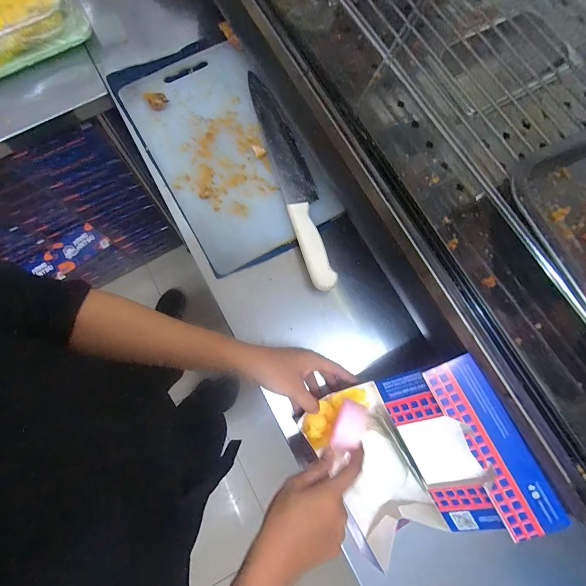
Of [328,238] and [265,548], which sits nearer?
[265,548]

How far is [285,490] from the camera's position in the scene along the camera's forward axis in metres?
0.323

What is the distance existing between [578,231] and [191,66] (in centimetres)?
54.7

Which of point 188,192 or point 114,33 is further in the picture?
point 114,33

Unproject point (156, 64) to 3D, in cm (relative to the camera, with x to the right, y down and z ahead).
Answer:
(-22.0, -36.7, 49.1)

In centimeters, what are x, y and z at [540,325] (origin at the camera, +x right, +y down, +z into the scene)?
(29.2, 3.8, 42.1)

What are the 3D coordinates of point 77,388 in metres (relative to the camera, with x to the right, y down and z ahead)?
(-0.350, 0.153, 0.494)

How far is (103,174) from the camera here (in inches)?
26.27

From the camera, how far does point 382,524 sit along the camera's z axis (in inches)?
15.77

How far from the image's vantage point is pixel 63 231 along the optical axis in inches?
35.92

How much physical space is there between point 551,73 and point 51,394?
0.797m

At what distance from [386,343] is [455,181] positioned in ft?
0.691

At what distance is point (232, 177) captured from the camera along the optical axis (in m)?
0.467

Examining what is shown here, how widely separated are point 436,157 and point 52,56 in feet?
1.918

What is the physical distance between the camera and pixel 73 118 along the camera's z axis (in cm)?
48.9

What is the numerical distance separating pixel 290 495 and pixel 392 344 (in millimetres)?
223

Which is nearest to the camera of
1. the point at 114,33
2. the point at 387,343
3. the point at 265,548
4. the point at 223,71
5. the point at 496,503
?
the point at 265,548

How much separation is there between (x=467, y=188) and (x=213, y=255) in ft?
1.040

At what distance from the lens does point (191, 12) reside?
0.763 m

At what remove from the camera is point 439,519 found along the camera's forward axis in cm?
38.7

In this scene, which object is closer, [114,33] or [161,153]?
[161,153]

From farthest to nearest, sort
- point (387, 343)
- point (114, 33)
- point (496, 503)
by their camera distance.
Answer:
point (114, 33)
point (387, 343)
point (496, 503)

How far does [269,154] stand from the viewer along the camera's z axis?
1.581 feet
